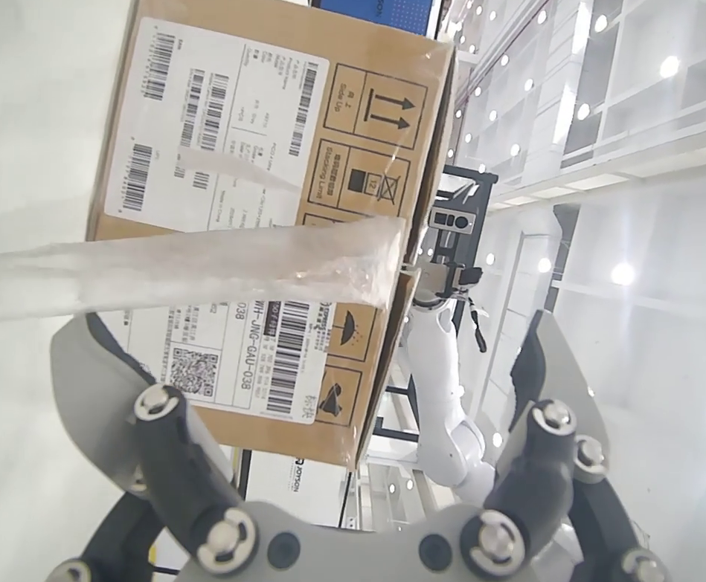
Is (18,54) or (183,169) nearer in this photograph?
(18,54)

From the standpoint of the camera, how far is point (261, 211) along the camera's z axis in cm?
18.3

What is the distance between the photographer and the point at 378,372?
201 millimetres

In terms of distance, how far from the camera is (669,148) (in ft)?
14.716

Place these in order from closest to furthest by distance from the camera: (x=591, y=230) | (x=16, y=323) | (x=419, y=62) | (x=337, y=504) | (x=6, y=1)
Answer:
(x=6, y=1) < (x=16, y=323) < (x=419, y=62) < (x=337, y=504) < (x=591, y=230)

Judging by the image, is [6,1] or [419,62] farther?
[419,62]

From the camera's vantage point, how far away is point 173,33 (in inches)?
6.75

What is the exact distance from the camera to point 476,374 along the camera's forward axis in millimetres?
6599

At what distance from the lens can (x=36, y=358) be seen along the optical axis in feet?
0.537

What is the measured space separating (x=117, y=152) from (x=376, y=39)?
14.1 centimetres

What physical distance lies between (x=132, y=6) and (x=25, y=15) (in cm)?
6.8

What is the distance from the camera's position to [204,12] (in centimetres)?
17.2

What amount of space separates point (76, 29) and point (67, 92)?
26 mm

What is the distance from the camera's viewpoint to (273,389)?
0.193m

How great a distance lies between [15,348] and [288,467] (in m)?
3.783

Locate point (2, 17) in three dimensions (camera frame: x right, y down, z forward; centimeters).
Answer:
(-11.7, -9.1, 10.9)

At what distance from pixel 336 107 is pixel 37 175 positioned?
0.440ft

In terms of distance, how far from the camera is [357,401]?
0.195 meters

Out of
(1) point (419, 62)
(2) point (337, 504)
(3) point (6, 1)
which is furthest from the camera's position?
(2) point (337, 504)

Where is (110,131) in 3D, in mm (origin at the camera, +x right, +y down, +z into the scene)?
(-123, -81, 180)

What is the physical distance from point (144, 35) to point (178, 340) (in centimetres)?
15.2

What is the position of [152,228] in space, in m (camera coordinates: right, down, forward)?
(-0.102, -0.032, 0.182)
